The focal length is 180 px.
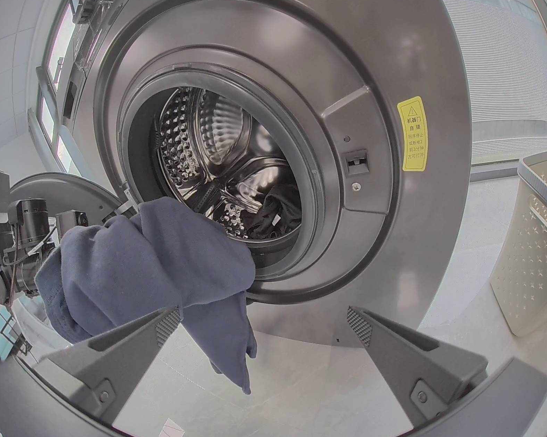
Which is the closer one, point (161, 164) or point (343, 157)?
point (343, 157)

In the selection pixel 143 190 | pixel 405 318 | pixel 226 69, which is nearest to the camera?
pixel 226 69

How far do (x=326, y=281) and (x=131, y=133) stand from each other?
344 millimetres

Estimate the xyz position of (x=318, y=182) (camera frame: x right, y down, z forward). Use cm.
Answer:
(4.0, -3.1, 15.5)

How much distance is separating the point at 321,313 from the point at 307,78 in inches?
13.14

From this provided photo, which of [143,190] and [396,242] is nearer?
[396,242]

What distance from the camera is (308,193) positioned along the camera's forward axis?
16.7cm

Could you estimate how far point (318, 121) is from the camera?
13.0 centimetres

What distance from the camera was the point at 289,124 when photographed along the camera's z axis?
135 mm

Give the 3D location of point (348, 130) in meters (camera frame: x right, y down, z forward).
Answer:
(0.058, -0.067, 0.125)

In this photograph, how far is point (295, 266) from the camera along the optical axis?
0.801ft

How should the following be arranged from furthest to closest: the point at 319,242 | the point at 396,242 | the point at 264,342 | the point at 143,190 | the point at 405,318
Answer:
the point at 264,342 → the point at 143,190 → the point at 405,318 → the point at 319,242 → the point at 396,242

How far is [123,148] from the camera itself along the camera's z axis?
208 mm

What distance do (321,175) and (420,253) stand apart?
13.4 cm

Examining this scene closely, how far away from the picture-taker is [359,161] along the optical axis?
5.32 inches

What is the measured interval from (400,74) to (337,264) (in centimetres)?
19.9

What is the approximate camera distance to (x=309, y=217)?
0.183 m

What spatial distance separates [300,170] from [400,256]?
0.139 meters

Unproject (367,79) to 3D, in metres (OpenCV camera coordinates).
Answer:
(0.065, -0.093, 0.096)

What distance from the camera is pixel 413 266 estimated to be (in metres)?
0.171

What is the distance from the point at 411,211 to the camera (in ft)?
0.454

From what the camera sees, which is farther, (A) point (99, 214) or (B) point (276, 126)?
(A) point (99, 214)

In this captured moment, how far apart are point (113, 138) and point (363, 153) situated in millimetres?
348
